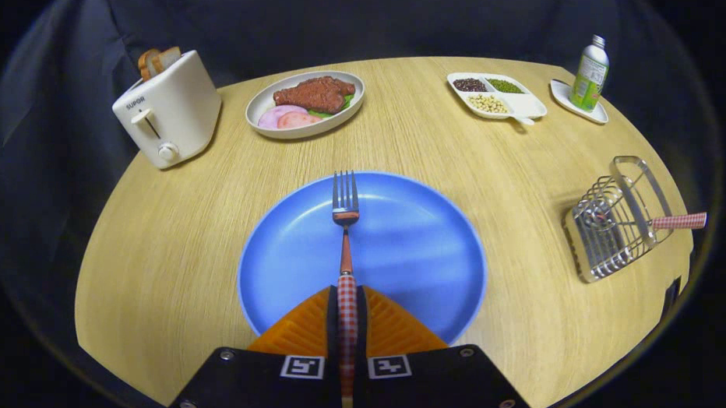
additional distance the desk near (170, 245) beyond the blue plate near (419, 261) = 3 centimetres.
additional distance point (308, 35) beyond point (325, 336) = 40 centimetres.
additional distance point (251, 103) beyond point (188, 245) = 13 centimetres.
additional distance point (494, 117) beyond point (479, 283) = 15 centimetres.
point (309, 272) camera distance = 21 centimetres.
